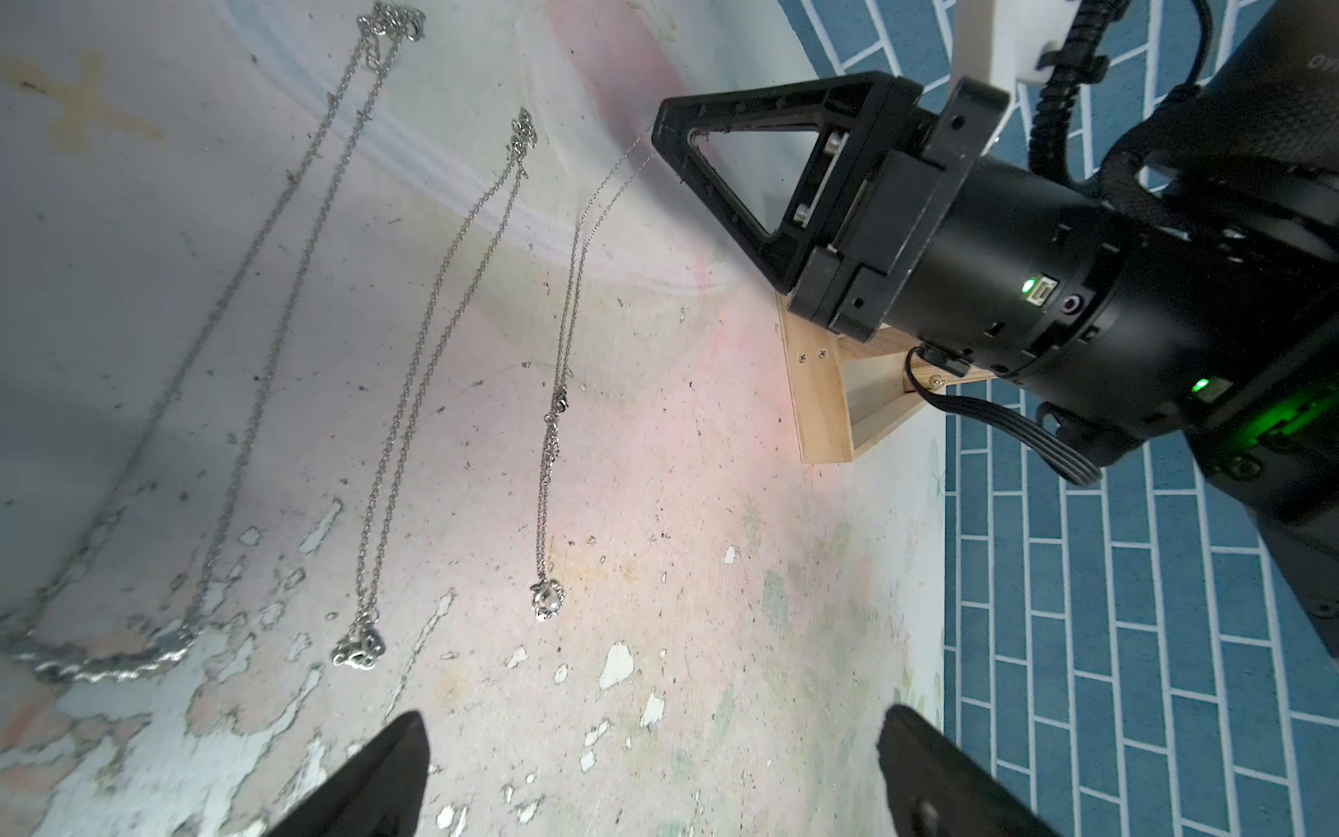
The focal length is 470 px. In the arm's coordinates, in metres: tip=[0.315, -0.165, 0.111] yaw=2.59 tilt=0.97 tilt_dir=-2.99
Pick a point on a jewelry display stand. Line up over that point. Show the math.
Jewelry display stand: at (825, 358)
Where the gripper would land: (439, 626)
Gap right in the picture ≈ 0.246 m
Gap up in the picture ≈ 0.131 m
Picture right, in the arm's axes = (cos(yaw), sin(yaw)) = (cos(2.59), sin(2.59)) = (-0.852, 0.524)
Picture up, in the arm's axes = (-sin(yaw), cos(yaw)) = (-0.524, -0.852)
Move = gap right × picture right + gap up × picture up = 0.246 × (-0.852, 0.524) + 0.131 × (-0.524, -0.852) = (-0.278, 0.017) m
Target = tip + move = (0.315, -0.165) + (-0.278, 0.017) = (0.037, -0.148) m
Distance to move = √((-0.278)² + 0.017²) = 0.279 m
Lined up to begin with (within 0.02 m)? 0.279 ≥ 0.02, so no
